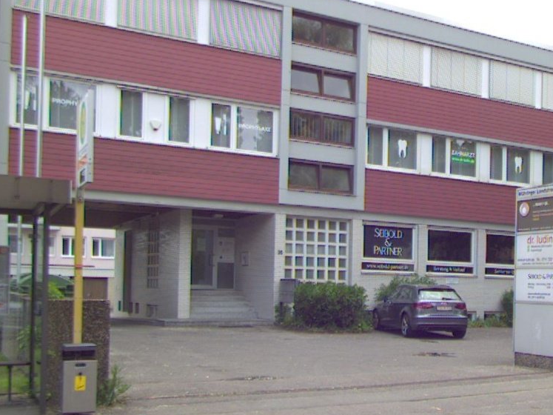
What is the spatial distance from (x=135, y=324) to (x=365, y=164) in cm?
900

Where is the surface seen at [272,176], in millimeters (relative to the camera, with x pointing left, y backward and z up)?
(65, -23270, 903)

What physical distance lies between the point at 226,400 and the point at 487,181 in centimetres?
1962

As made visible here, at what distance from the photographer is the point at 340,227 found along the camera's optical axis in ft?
81.0

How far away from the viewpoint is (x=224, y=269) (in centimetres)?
2831

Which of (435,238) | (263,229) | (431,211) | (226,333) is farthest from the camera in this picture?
(435,238)

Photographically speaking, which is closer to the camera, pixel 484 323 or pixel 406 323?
pixel 406 323

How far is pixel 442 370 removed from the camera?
1180cm

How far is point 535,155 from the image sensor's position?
91.5 ft

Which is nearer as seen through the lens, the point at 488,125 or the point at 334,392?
the point at 334,392

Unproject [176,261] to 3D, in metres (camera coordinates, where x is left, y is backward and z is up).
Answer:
(3.07, -23.36, -1.66)

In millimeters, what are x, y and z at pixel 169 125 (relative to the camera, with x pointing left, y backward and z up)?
(3090, -22583, 2311)

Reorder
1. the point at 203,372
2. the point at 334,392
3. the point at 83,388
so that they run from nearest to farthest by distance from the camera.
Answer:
the point at 83,388, the point at 334,392, the point at 203,372

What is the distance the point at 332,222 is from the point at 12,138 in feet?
32.2

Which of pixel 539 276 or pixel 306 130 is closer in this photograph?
pixel 539 276

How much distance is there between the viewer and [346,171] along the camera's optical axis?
24802 mm

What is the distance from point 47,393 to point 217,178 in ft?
46.2

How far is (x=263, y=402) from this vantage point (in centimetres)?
918

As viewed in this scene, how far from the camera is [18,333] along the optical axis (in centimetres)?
1174

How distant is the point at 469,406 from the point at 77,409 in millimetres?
4833

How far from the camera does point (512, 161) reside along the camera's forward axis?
27454mm

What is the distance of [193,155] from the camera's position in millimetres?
22333

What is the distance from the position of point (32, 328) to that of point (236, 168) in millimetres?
13587
